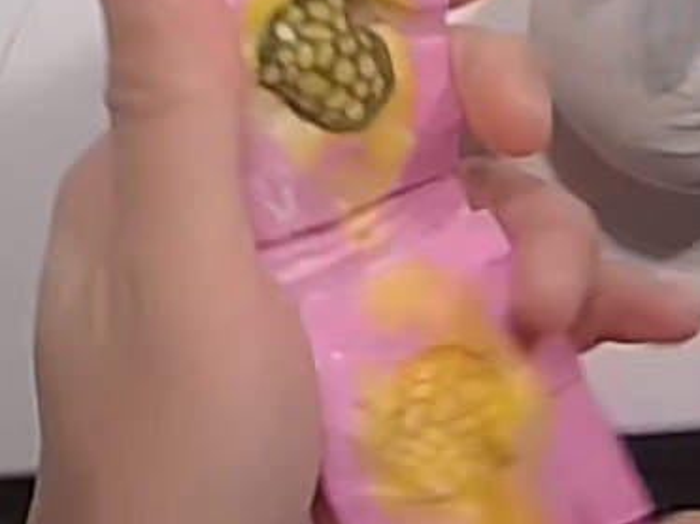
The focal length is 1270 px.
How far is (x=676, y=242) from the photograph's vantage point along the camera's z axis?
0.833 ft

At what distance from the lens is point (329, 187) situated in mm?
194

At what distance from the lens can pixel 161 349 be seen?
0.537 feet

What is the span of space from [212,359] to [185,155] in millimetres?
27

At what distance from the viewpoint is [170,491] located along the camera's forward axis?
0.163 meters

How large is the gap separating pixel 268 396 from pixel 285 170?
38 millimetres

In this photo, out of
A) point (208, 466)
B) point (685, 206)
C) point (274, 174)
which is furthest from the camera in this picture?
point (685, 206)

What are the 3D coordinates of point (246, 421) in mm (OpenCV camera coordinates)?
(-13, 20, 166)

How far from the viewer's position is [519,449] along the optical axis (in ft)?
0.634

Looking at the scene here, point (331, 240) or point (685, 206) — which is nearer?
point (331, 240)

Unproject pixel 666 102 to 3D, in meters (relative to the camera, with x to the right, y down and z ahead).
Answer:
(0.054, -0.027, 0.214)

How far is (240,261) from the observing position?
0.551 feet

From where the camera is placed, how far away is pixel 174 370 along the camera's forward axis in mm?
164

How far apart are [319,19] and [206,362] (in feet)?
0.177

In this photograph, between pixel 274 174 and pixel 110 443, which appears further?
pixel 274 174

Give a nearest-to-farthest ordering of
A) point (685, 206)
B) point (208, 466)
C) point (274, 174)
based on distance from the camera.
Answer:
point (208, 466) < point (274, 174) < point (685, 206)

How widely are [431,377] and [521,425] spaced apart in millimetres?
15

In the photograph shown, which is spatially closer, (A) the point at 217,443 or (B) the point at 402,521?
(A) the point at 217,443

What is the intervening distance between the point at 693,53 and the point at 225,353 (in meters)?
0.099

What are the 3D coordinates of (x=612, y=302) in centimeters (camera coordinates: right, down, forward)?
(4.0, 0.6, 19.3)

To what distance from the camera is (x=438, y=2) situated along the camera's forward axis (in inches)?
7.74

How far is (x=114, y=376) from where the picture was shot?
16.5 centimetres

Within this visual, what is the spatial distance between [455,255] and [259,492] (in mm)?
54
